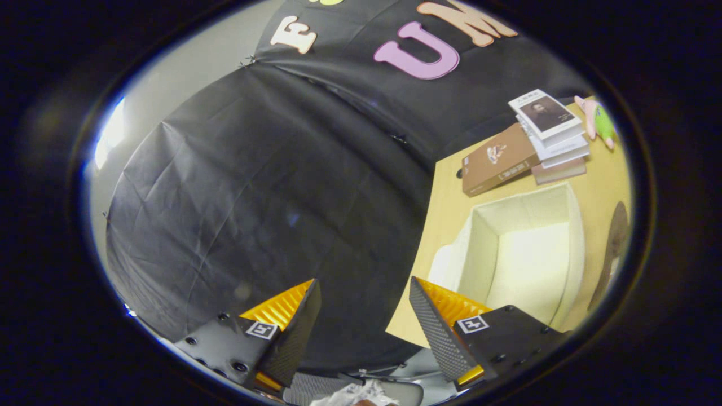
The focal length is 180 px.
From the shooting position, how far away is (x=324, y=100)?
2.397 ft

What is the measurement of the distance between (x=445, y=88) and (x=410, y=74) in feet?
0.555

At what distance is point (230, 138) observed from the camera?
0.523 metres

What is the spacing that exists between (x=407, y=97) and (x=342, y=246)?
0.814 meters

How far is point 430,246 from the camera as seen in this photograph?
615 millimetres

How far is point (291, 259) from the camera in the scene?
570mm

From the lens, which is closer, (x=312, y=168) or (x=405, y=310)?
(x=405, y=310)

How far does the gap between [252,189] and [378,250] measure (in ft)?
1.803

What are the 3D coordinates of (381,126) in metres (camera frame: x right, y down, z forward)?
(0.083, -0.501, 0.875)

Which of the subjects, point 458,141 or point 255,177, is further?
point 458,141

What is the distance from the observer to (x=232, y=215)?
1.635 ft

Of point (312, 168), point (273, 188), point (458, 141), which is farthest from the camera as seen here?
point (458, 141)

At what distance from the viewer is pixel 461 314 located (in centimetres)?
7.6

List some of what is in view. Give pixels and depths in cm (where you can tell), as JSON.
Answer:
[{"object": "brown book", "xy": [496, 158], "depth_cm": 44.5}, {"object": "cream fabric storage box", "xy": [575, 225]}, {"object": "wooden table", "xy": [445, 186], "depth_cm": 73.6}]

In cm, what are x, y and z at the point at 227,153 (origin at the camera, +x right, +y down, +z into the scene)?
(-51.1, -23.9, 51.2)

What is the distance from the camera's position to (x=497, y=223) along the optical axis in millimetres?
325

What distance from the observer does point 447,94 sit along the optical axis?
1.990 feet

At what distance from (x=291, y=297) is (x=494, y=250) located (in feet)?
1.371
